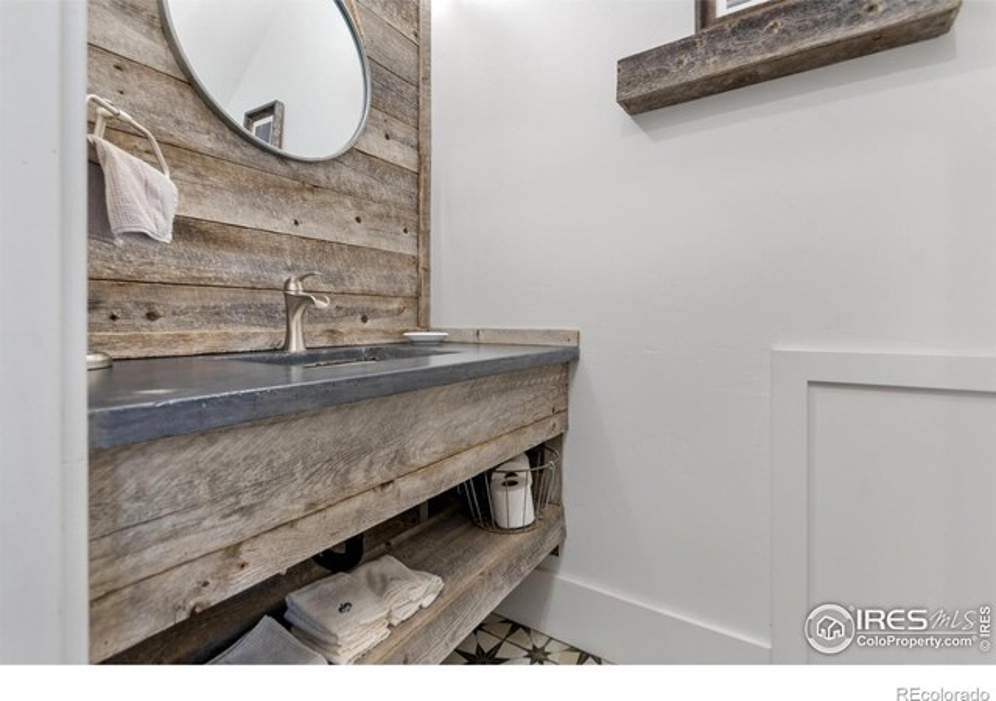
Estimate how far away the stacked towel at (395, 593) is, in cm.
101.8
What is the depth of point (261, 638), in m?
0.84
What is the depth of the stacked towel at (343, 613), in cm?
90.1
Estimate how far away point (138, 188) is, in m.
0.80
